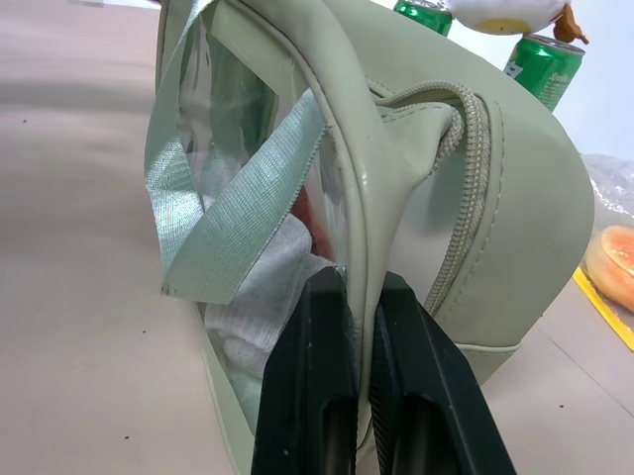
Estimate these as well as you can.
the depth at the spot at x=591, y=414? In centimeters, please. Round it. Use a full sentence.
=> From where the picture was taken, the spot at x=591, y=414 is about 22cm away.
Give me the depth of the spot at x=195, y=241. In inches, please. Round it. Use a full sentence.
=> The z-distance from the camera to the spot at x=195, y=241 is 5in.
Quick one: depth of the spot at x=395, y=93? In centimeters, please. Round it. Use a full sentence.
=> In camera coordinates, the spot at x=395, y=93 has a depth of 11cm.
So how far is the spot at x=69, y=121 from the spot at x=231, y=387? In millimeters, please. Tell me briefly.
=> Straight-line distance, the spot at x=69, y=121 to the spot at x=231, y=387: 292mm.
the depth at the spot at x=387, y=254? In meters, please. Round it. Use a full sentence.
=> From the viewpoint of this photo, the spot at x=387, y=254 is 0.07m away.
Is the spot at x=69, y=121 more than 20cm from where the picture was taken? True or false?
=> True.
